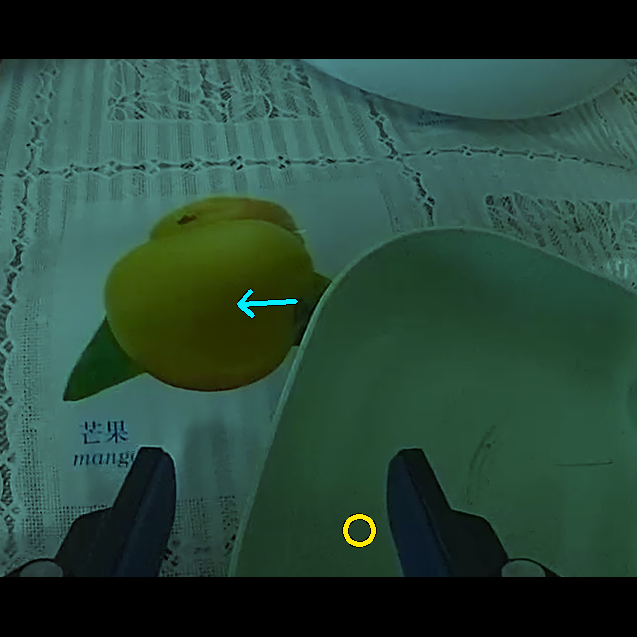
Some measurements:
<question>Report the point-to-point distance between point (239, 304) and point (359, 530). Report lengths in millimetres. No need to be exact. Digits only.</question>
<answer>65</answer>
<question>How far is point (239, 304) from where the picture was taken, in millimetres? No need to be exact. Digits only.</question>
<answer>152</answer>
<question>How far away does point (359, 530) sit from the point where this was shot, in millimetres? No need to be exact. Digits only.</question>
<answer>131</answer>
